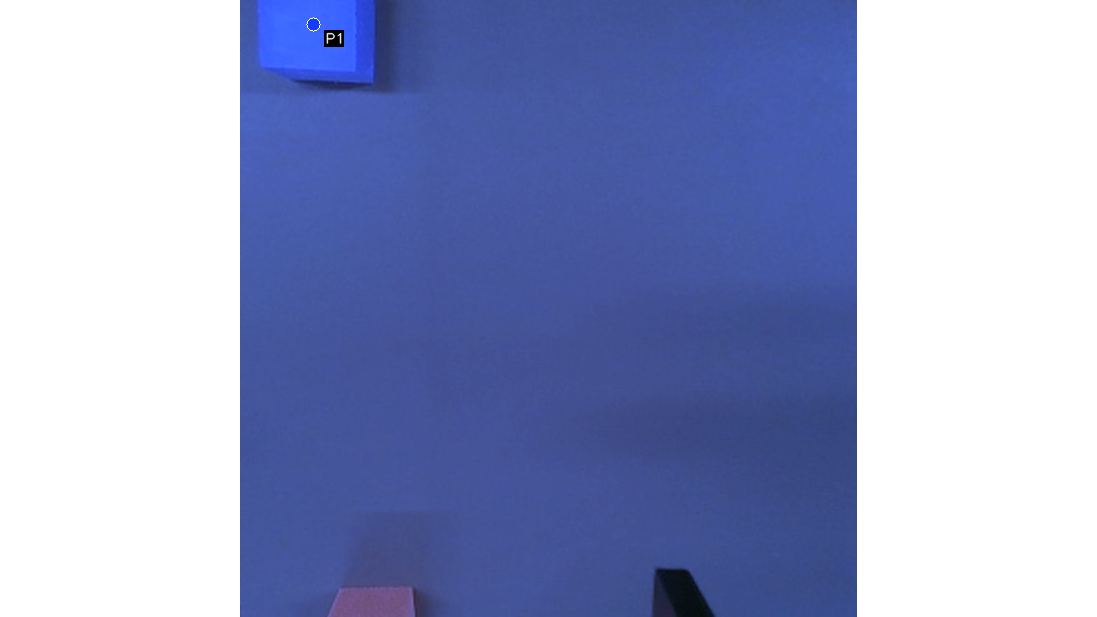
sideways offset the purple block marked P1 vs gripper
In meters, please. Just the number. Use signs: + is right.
-0.097

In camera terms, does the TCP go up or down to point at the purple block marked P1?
up

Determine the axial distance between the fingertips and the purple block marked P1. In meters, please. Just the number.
0.284

